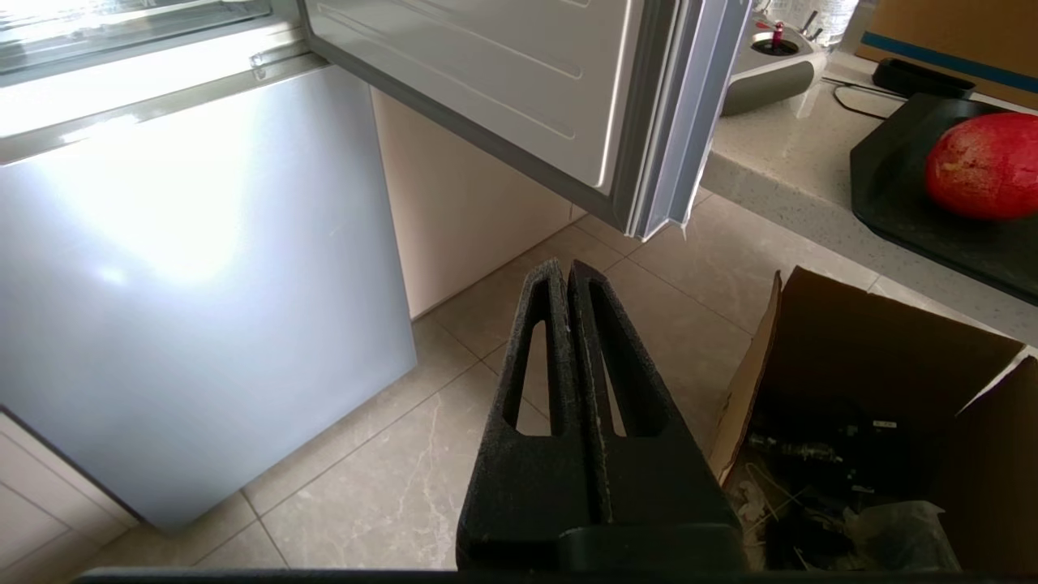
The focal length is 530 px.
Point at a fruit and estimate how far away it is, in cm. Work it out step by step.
Pixel: (985, 166)
Edges: (980, 115), (980, 220)
Span in pixels = 220 - 115 = 105 px
Physical span: about 8.1 cm
Depth = focal length * physical span / span in pixels = 530 * 8.1 / 105 = 40.9 cm
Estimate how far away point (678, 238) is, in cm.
173.4
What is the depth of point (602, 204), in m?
0.486
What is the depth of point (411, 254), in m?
1.206
